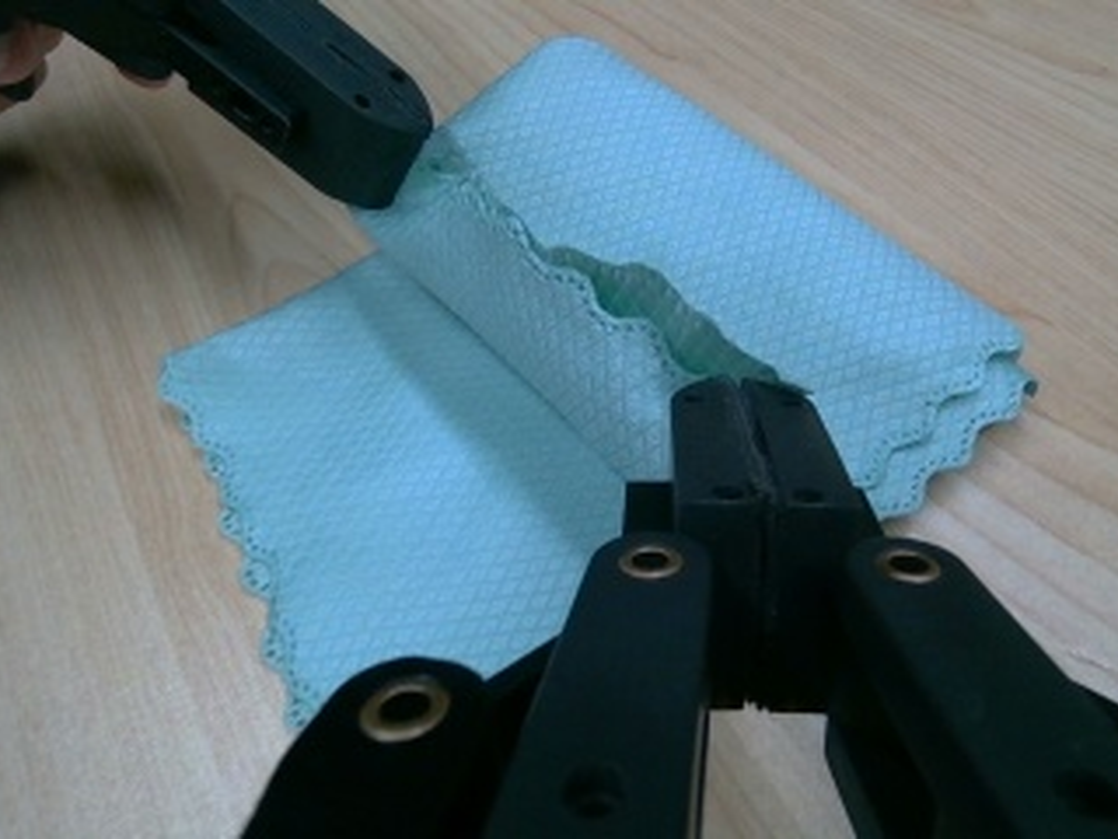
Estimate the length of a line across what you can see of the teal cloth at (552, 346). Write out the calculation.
True size ≈ 13.7 cm
Endpoints: (218, 477), (865, 224)
Size in the image = √((865 − 218)² + (477 − 224)²) = 695 px
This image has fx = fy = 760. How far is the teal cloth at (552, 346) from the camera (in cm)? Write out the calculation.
Depth = focal length × true size / size in the image = 760 × 13.7 / 695 = 15.0 cm
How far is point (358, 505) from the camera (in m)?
0.142
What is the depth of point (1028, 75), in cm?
22.3
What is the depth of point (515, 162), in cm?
15.5
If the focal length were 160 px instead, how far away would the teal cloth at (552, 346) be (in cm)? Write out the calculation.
Depth = focal length × true size / size in the image = 160 × 13.7 / 695 = 3.2 cm
